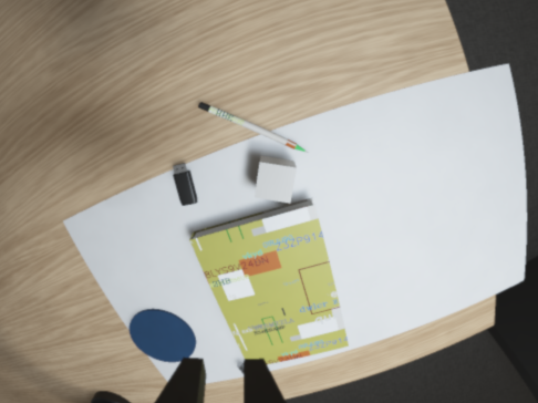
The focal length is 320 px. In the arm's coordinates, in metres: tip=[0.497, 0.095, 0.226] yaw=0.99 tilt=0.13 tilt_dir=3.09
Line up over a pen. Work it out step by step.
Pen: pixel (250, 126)
Spot straight below the gripper: (256, 184)
Gap right in the image ≈ -0.005 m
Gap up in the image ≈ 0.061 m
Image right, in the arm's axes = (cos(yaw), sin(yaw)) = (cos(0.99), sin(0.99)) = (0.549, 0.836)
Image up, in the arm's axes = (-sin(yaw), cos(yaw)) = (-0.836, 0.549)
Move = gap right × image right + gap up × image up = -0.005 × (0.549, 0.836) + 0.061 × (-0.836, 0.549) = (-0.054, 0.029) m
New position = tip + move = (0.497, 0.095) + (-0.054, 0.029) = (0.443, 0.124) m
Distance to move = √((-0.054)² + 0.029²) = 0.061 m
Lined up already (within 0.02 m)? 0.061 ≥ 0.02, so no
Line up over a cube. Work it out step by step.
Cube: pixel (276, 179)
Spot straight below the gripper: (256, 184)
Gap right in the image ≈ 0.020 m
Gap up in the image ≈ 0.015 m
Image right, in the arm's axes = (cos(yaw), sin(yaw)) = (cos(0.99), sin(0.99)) = (0.549, 0.836)
Image up, in the arm's axes = (-sin(yaw), cos(yaw)) = (-0.836, 0.549)
Move = gap right × image right + gap up × image up = 0.020 × (0.549, 0.836) + 0.015 × (-0.836, 0.549) = (-0.002, 0.025) m
New position = tip + move = (0.497, 0.095) + (-0.002, 0.025) = (0.495, 0.120) m
Distance to move = √((-0.002)² + 0.025²) = 0.025 m
Lined up already (within 0.02 m)? 0.025 ≥ 0.02, so no
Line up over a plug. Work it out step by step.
Plug: pixel (184, 185)
Spot straight below the gripper: (256, 184)
Gap right in the image ≈ -0.075 m
Gap up in the image ≈ 0.002 m
Image right, in the arm's axes = (cos(yaw), sin(yaw)) = (cos(0.99), sin(0.99)) = (0.549, 0.836)
Image up, in the arm's axes = (-sin(yaw), cos(yaw)) = (-0.836, 0.549)
Move = gap right × image right + gap up × image up = -0.075 × (0.549, 0.836) + 0.002 × (-0.836, 0.549) = (-0.043, -0.062) m
New position = tip + move = (0.497, 0.095) + (-0.043, -0.062) = (0.454, 0.033) m
Distance to move = √((-0.043)² + (-0.062)²) = 0.075 m
Lined up already (within 0.02 m)? 0.075 ≥ 0.02, so no
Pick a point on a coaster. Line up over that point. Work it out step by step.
Coaster: pixel (162, 334)
Spot straight below the gripper: (256, 184)
Gap right in the image ≈ -0.131 m
Gap up in the image ≈ -0.210 m
Image right, in the arm's axes = (cos(yaw), sin(yaw)) = (cos(0.99), sin(0.99)) = (0.549, 0.836)
Image up, in the arm's axes = (-sin(yaw), cos(yaw)) = (-0.836, 0.549)
Move = gap right × image right + gap up × image up = -0.131 × (0.549, 0.836) + (-0.210) × (-0.836, 0.549) = (0.104, -0.225) m
New position = tip + move = (0.497, 0.095) + (0.104, -0.225) = (0.601, -0.130) m
Distance to move = √(0.104² + (-0.225)²) = 0.248 m
Lined up already (within 0.02 m)? 0.248 ≥ 0.02, so no
